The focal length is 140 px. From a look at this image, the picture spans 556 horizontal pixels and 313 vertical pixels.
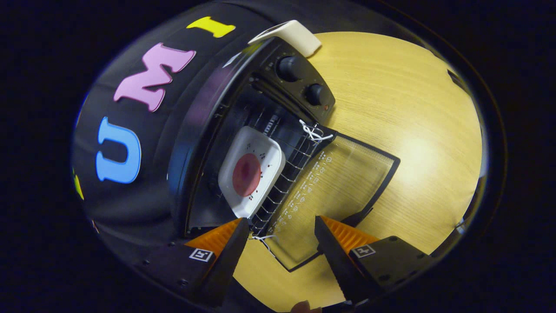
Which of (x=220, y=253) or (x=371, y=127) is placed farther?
(x=371, y=127)

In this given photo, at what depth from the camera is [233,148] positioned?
24.3 cm

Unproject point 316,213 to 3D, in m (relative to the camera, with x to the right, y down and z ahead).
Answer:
(0.059, 0.101, 0.226)

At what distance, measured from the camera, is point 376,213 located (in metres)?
0.171

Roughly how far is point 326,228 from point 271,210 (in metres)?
0.127

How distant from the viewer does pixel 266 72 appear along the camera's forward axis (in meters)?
0.113

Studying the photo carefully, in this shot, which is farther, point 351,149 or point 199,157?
point 351,149

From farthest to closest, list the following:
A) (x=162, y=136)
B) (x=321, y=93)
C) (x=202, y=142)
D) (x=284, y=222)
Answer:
(x=162, y=136) > (x=284, y=222) > (x=321, y=93) > (x=202, y=142)

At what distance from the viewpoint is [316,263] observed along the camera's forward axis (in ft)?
0.648

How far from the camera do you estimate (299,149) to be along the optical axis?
215 mm

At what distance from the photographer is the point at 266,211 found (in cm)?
22.5

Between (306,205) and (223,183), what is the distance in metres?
0.155

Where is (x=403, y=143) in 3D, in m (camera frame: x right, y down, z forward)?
(0.194, -0.034, 0.163)

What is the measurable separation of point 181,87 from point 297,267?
0.792 meters

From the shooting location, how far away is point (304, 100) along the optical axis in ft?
0.540

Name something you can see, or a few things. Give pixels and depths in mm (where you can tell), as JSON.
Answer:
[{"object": "toaster oven", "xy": [243, 130], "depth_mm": 238}, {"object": "pale wooden tabletop", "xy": [412, 130]}, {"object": "white block", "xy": [295, 37]}, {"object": "wire rack", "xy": [289, 174]}]

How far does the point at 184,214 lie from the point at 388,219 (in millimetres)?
280

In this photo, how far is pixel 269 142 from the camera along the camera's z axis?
19.7 centimetres
